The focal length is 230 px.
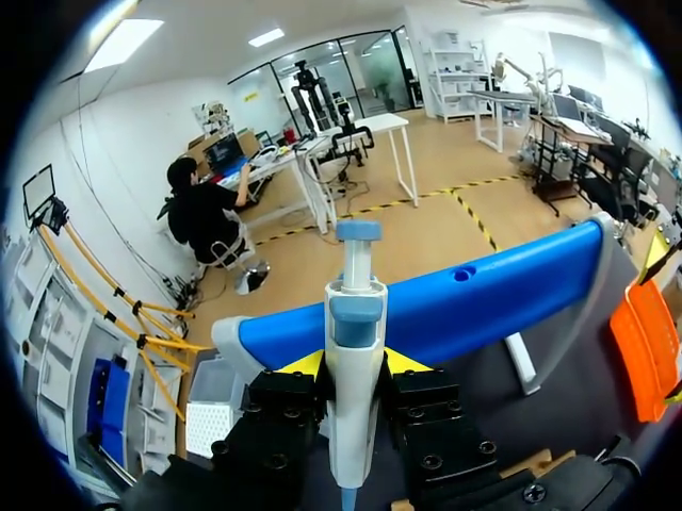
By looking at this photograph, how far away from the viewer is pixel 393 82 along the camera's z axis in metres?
3.955

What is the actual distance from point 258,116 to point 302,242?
4.329 metres

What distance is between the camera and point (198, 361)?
0.442 m

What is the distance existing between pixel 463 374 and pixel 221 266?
169.3 centimetres

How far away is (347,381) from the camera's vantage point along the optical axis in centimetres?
9.2

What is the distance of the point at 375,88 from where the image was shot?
13.233 feet

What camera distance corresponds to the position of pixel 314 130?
2426 millimetres

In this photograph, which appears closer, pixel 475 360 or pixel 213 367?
pixel 475 360

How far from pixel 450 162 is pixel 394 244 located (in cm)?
144.6

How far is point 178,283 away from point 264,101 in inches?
175.45

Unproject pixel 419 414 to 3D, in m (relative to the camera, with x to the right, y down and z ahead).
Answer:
(0.025, 0.055, 0.068)

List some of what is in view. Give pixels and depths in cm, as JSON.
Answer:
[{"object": "pipette", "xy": [354, 320], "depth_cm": 8.3}, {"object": "blue stand", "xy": [469, 301], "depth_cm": 10.9}]

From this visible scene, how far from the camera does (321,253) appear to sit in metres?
1.760

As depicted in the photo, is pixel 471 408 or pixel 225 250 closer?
pixel 471 408

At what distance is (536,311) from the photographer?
11.6cm

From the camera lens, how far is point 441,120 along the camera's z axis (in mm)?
3358

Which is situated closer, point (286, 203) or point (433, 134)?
point (286, 203)

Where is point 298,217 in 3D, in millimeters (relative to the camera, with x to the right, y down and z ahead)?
(-535, -498, 2239)
